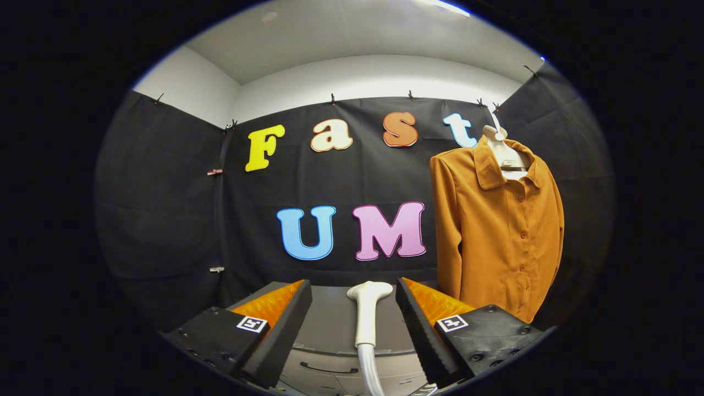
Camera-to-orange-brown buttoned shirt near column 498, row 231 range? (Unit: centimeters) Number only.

30.1

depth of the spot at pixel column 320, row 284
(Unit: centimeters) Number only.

90.1

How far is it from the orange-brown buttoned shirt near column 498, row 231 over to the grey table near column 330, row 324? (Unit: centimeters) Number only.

41.8

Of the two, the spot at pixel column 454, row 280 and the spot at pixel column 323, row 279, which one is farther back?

spot at pixel column 323, row 279

